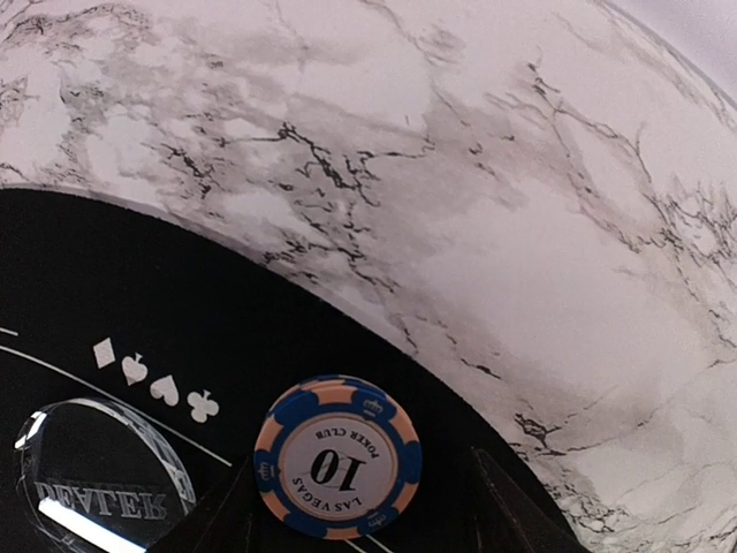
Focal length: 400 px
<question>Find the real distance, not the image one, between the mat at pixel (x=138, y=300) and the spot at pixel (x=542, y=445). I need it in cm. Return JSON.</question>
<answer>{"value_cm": 12.6}</answer>
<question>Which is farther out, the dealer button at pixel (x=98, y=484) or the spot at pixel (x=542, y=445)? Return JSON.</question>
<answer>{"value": "spot at pixel (x=542, y=445)"}</answer>
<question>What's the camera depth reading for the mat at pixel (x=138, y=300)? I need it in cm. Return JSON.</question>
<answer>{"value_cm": 9.8}</answer>
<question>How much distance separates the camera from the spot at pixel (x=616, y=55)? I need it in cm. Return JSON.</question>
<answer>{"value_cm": 13.1}</answer>
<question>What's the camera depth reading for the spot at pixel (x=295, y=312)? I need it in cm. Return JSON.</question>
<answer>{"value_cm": 10.2}</answer>
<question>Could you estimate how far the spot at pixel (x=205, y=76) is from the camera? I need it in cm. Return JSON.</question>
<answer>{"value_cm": 11.0}</answer>
